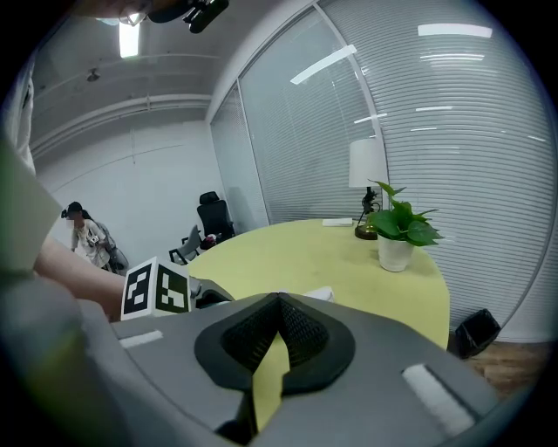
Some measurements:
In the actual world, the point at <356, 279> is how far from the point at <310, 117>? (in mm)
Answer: 946
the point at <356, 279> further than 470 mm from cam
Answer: no
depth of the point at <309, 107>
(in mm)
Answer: 694
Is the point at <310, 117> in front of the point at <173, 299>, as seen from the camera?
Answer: no
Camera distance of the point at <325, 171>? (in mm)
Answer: 797
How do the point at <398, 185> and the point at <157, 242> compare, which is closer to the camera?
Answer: point at <398, 185>
